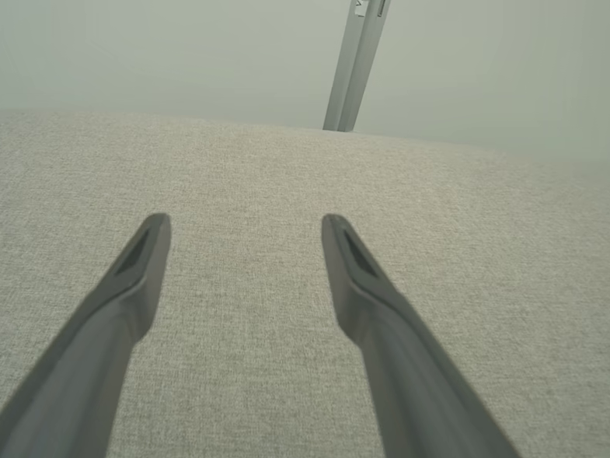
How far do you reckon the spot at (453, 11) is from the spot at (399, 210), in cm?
56.0 centimetres
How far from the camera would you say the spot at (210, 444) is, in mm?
169 millimetres
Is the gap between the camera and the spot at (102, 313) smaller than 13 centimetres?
yes
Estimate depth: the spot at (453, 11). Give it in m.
0.702 metres
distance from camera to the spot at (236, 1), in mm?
625 millimetres
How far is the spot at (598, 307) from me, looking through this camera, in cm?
28.8 centimetres
